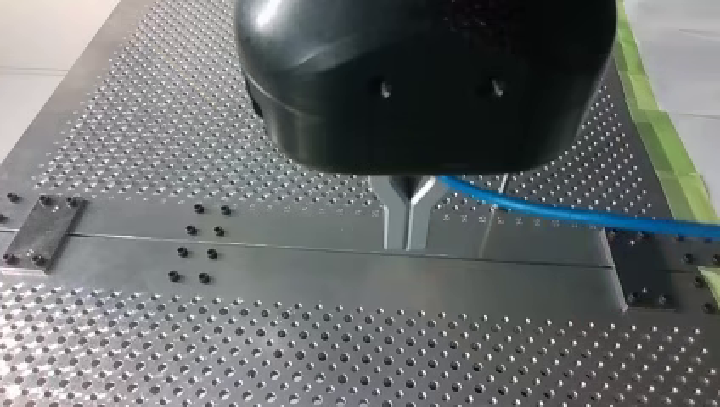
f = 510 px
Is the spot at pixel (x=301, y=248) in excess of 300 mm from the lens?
Yes
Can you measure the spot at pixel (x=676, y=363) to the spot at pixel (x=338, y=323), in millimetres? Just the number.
310
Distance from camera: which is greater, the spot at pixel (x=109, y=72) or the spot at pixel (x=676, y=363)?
spot at pixel (x=109, y=72)
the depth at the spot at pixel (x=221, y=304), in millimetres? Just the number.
501
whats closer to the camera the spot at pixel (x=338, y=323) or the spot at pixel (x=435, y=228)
spot at pixel (x=338, y=323)
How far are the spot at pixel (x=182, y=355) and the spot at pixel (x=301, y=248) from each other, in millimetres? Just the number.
155
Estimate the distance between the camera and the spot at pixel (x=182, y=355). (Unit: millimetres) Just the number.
467
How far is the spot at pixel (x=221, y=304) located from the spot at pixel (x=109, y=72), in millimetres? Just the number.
439
